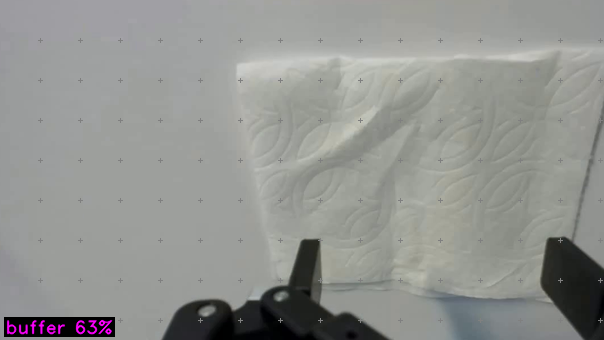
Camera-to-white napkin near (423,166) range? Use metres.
About 0.225 metres.
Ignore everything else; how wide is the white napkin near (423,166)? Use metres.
About 0.182 metres.
